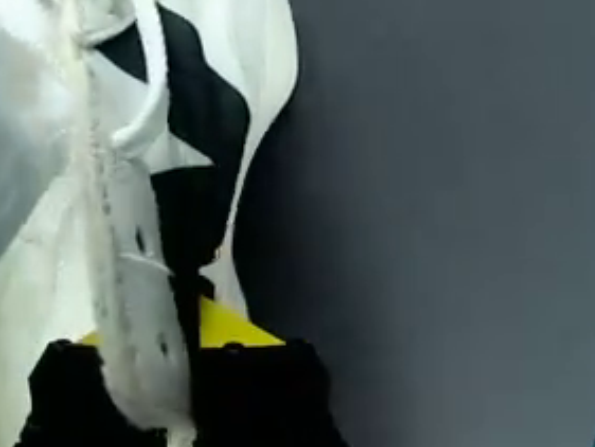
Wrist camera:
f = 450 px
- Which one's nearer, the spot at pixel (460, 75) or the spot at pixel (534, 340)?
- the spot at pixel (460, 75)
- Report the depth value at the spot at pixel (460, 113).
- around 188 millimeters
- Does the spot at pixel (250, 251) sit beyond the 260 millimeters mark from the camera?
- no
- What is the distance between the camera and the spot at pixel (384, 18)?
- around 171 millimeters
